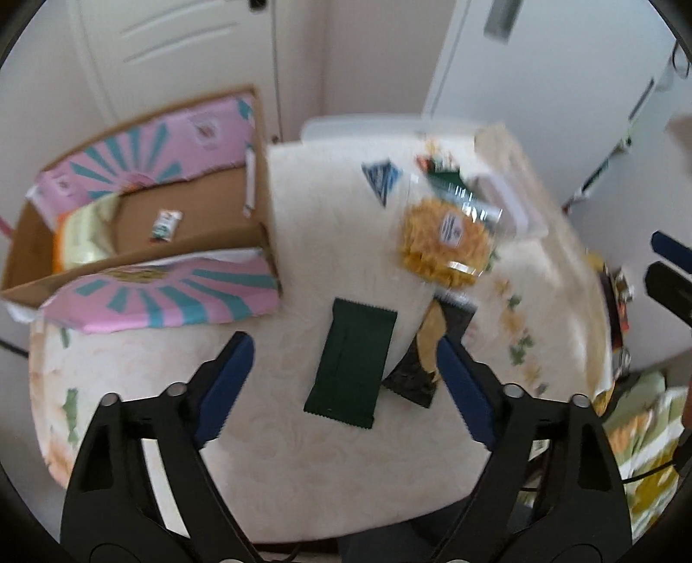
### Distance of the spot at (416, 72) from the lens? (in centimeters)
29.9 centimeters

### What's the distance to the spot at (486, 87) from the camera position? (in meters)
0.287 meters

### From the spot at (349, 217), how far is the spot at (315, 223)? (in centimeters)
3.4 centimeters

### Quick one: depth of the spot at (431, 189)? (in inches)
11.3 inches

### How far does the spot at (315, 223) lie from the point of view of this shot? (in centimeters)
25.1 centimeters

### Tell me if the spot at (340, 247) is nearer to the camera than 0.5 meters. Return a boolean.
true

